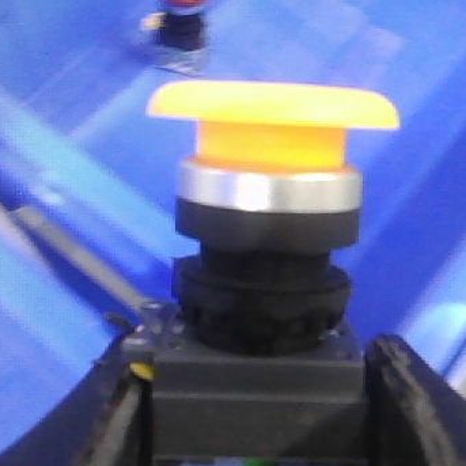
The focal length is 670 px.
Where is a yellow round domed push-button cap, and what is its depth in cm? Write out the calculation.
Position in the image: (257, 127)
Endpoints: (272, 172), (274, 83)
Apparent size = sqrt((274 - 272)^2 + (172 - 83)^2) = 89 px
Real size: about 1.3 cm
Depth = focal length * real size / apparent size = 670 * 1.3 / 89 = 9.8 cm
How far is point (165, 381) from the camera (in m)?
0.100
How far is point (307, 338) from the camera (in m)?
0.105
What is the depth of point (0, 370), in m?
0.391
